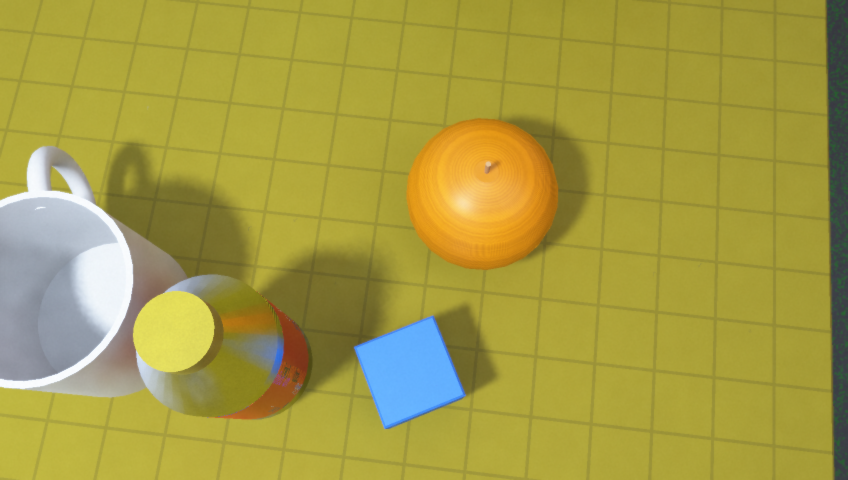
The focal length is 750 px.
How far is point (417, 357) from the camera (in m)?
0.369
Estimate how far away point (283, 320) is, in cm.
34.6
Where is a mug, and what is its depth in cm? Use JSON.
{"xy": [72, 287], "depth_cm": 41.8}
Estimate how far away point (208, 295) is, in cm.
30.3
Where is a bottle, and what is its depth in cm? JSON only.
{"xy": [221, 350], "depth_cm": 29.1}
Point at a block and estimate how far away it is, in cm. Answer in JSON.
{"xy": [409, 372], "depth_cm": 36.7}
